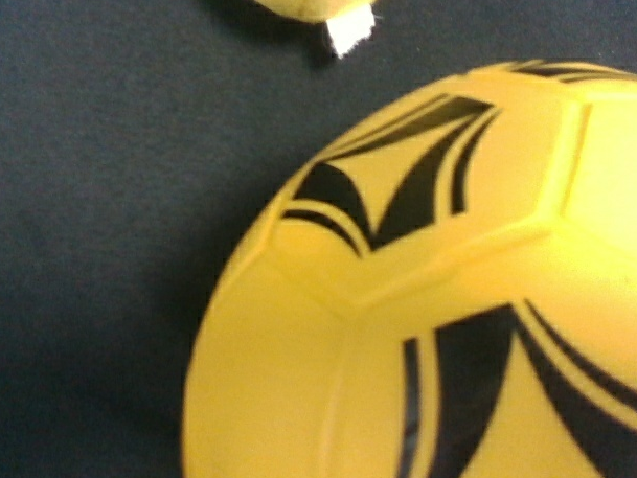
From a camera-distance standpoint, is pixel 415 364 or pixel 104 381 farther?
pixel 104 381

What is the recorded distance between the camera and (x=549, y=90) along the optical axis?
12.5cm

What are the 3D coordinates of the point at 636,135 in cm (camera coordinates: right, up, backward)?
(5.4, 1.8, -10.9)

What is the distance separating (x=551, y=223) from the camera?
10.0cm

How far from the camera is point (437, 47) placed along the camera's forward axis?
0.243 metres

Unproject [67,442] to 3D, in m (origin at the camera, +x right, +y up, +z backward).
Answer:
(-0.096, -0.078, -0.246)

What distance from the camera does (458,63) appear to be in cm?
24.3

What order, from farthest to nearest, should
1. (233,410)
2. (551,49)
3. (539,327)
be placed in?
(551,49) > (233,410) > (539,327)

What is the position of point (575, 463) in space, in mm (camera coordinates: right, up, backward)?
(36, -31, -88)

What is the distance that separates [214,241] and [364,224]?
136 mm

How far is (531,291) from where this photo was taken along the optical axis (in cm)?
9.6

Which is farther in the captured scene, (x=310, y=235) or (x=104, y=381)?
(x=104, y=381)

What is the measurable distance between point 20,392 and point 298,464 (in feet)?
0.591

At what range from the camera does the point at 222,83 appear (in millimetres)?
245

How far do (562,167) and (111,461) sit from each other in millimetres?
207

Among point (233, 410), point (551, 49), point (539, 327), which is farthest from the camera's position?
point (551, 49)

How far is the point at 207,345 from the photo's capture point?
0.137 meters

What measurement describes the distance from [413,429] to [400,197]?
0.042m

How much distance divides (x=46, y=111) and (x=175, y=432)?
132 mm

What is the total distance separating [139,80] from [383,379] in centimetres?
18.5

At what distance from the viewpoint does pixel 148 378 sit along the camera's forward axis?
24.5 cm

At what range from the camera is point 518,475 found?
3.53 inches

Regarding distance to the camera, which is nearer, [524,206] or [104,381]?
[524,206]
